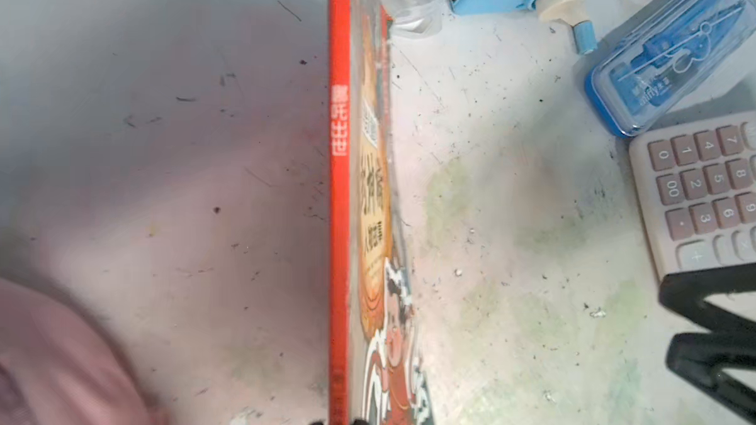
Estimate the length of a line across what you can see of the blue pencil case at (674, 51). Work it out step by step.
Actual size ≈ 5.7 cm
Edge pixels: (644, 16), (701, 82)
Size in pixels = √((701 - 644)² + (82 - 16)²) = 87 px
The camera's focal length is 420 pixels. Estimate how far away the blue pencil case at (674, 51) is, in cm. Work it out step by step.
Depth = focal length × actual size / size in pixels = 420 × 5.7 / 87 = 27.5 cm
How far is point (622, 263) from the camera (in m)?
0.28
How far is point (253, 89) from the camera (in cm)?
24.2
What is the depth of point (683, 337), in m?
0.18
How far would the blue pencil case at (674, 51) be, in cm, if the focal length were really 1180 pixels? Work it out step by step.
Depth = focal length × actual size / size in pixels = 1180 × 5.7 / 87 = 77.3 cm
